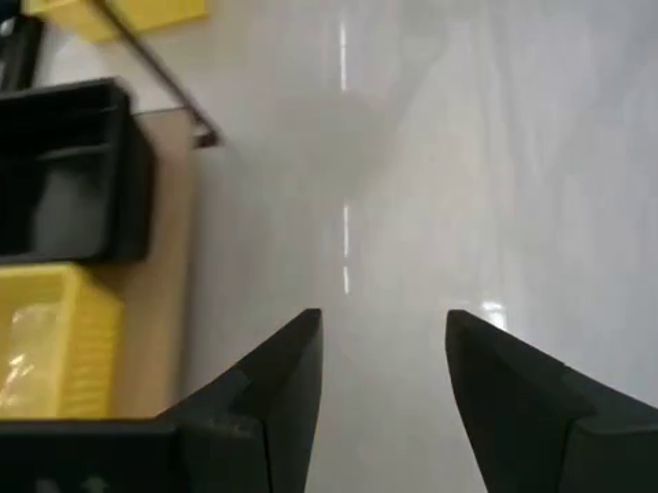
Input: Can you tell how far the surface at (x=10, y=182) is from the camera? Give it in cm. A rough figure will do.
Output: Around 35 centimetres.
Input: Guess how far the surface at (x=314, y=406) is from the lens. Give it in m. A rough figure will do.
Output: The camera is 0.09 metres from the surface at (x=314, y=406).
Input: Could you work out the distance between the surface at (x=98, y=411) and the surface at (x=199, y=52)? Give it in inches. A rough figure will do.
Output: Looks like 12 inches.
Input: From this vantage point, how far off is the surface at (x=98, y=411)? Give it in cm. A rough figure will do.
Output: That's 27 centimetres.
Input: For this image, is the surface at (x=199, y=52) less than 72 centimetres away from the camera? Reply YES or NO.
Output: YES
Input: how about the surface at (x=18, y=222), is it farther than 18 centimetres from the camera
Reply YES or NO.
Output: YES
